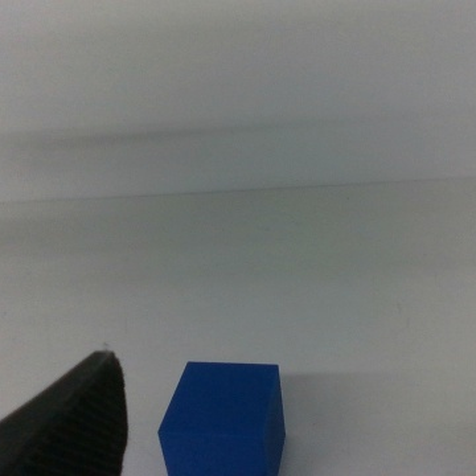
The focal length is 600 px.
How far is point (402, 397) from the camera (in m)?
0.352
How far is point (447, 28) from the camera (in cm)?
55.2
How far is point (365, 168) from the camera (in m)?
0.620
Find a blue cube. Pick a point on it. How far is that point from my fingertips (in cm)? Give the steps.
Where the fingertips would meet: at (303, 402), depth ≈ 11.9 cm
Blue cube: at (220, 434), depth ≈ 27.4 cm
Ahead = object depth − fingertip depth = 27.4 − 11.9 = 15.5 cm
Right of the fingertips ≈ -2.8 cm
Down from the fingertips ≈ 5.7 cm
Distance = √(ahead² + right² + down²) = √(15.5² + (-2.8)² + 5.7²) = 16.8 cm
